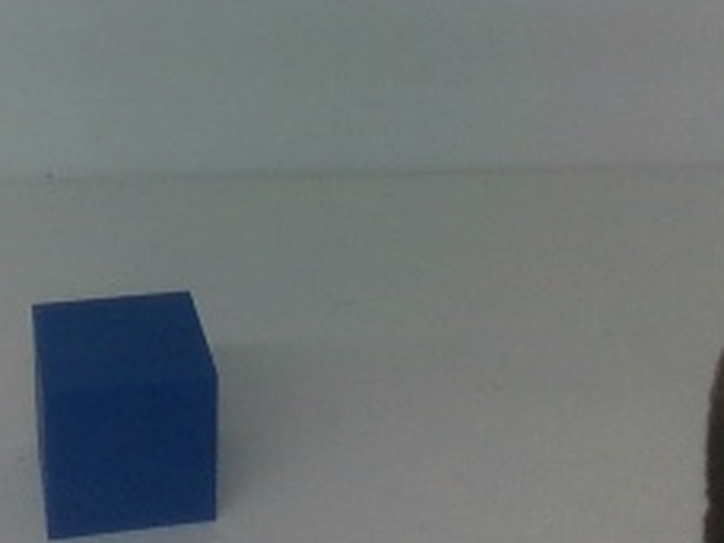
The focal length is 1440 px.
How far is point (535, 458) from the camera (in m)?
0.465
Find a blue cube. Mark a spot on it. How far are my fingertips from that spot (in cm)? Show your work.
Where the fingertips would meet: pixel (269, 461), depth ~ 11.9 cm
Blue cube: pixel (119, 350), depth ~ 42.0 cm
Ahead = object depth - fingertip depth = 42.0 - 11.9 = 30.1 cm
Right of the fingertips ~ -3.4 cm
Down from the fingertips ~ 4.6 cm
Straight-line distance = sqrt(ahead**2 + right**2 + down**2) = sqrt(30.1**2 + (-3.4)**2 + 4.6**2) = 30.6 cm
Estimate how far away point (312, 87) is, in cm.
64.4
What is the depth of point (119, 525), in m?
0.426
